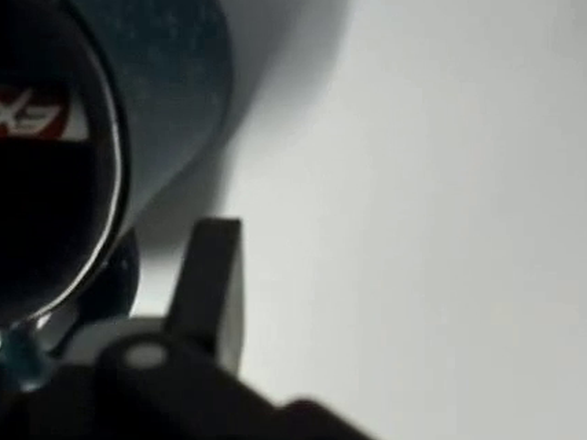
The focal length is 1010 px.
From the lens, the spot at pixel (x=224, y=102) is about 30.4 cm away.
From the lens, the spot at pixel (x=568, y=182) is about 29.6 cm away.
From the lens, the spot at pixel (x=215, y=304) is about 13.1 cm away.
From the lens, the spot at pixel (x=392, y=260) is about 31.9 cm away.
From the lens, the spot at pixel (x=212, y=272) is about 13.8 cm away.
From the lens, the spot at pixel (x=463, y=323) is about 32.1 cm away.
